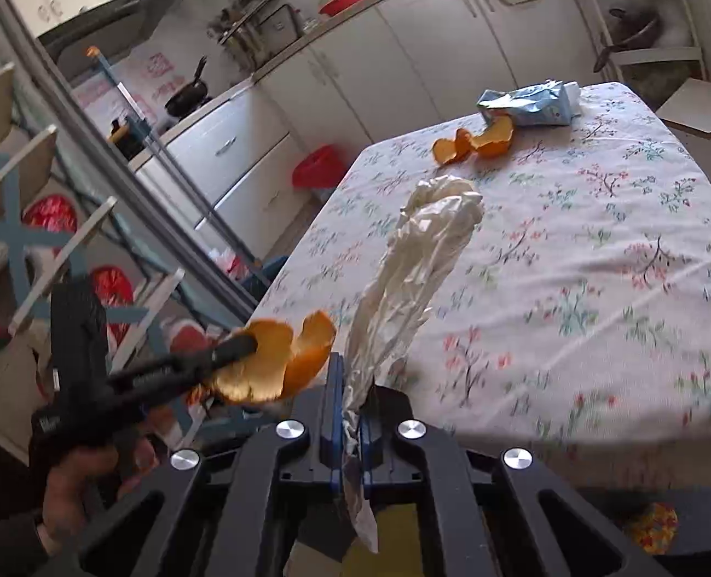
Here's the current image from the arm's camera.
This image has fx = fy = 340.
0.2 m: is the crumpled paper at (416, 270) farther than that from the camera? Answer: no
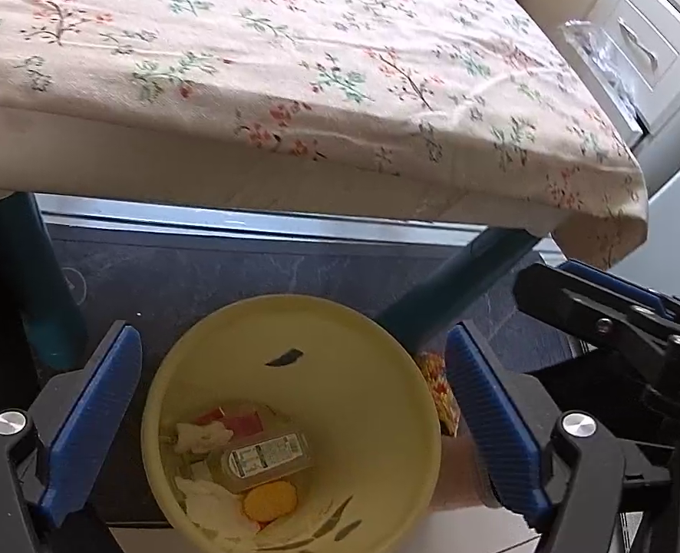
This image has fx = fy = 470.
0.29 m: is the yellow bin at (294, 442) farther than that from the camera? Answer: yes
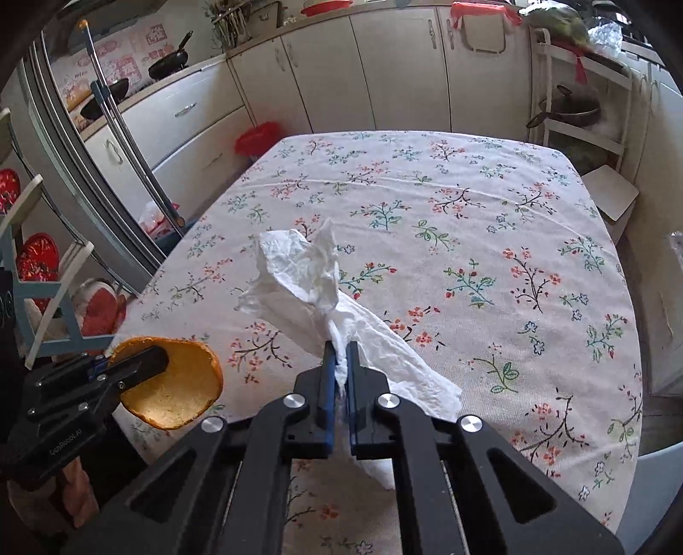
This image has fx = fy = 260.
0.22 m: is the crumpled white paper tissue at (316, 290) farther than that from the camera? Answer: no
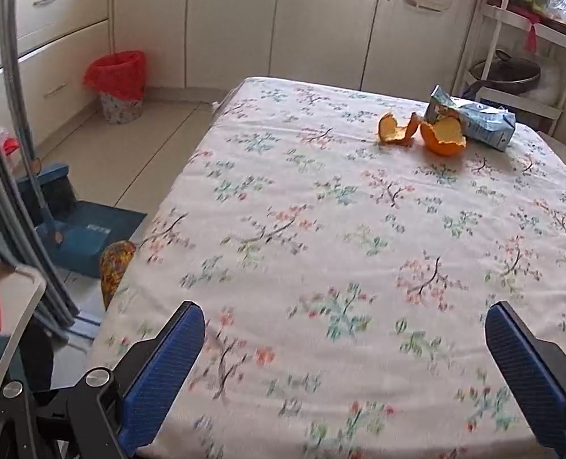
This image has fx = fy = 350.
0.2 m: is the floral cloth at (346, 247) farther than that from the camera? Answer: yes
